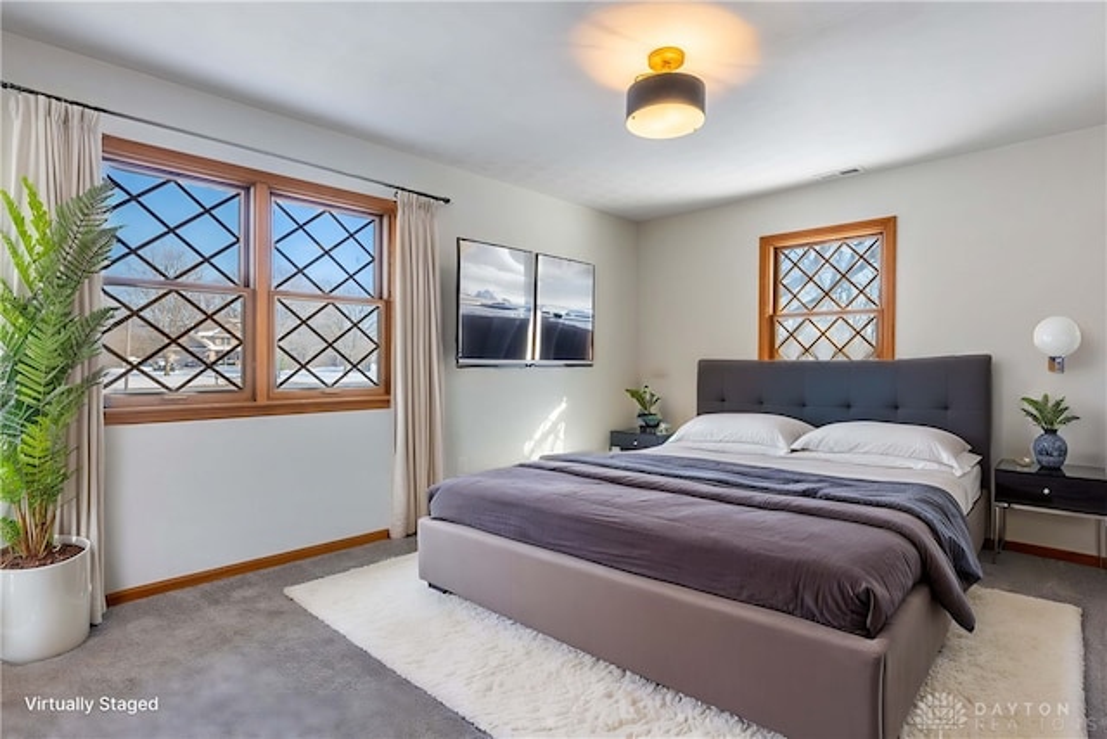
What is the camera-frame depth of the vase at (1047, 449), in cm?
334.2
